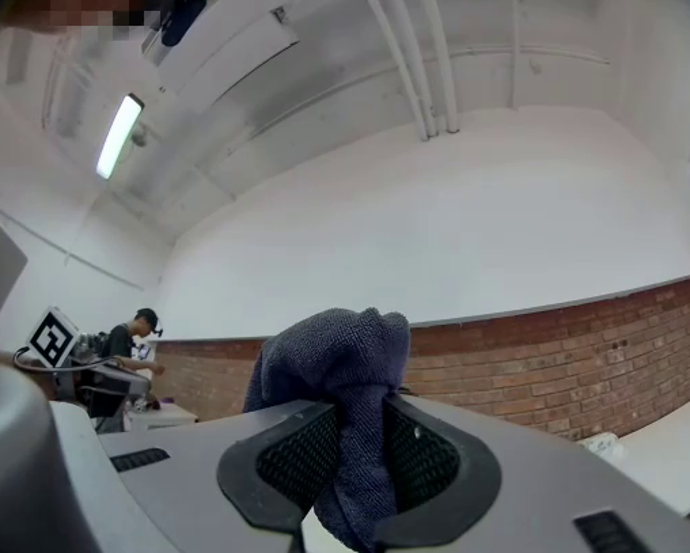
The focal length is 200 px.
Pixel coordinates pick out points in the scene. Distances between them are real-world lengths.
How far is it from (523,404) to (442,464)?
98.5cm

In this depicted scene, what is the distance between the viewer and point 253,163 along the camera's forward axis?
190.8cm

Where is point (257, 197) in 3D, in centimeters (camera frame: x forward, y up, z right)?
(199.7, 81.8, -90.2)

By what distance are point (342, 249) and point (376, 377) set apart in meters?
1.07

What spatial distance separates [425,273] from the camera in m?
0.87

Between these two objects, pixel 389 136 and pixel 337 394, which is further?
pixel 389 136

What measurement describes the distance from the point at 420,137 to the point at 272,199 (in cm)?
134.2

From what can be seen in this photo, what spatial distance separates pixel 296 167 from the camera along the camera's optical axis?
6.277 ft

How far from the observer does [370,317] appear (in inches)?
3.97

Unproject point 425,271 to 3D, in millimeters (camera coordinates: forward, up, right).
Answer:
(877, 28, 361)

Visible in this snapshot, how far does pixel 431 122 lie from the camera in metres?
1.21

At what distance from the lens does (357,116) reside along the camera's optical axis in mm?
1482

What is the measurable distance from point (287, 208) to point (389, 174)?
0.83 metres

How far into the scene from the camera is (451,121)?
1182 mm

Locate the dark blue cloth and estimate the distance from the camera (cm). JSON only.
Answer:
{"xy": [341, 386], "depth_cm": 9.0}

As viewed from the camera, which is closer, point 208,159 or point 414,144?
point 414,144

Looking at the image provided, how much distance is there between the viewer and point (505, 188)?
0.87 metres

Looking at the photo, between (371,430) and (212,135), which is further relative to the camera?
(212,135)
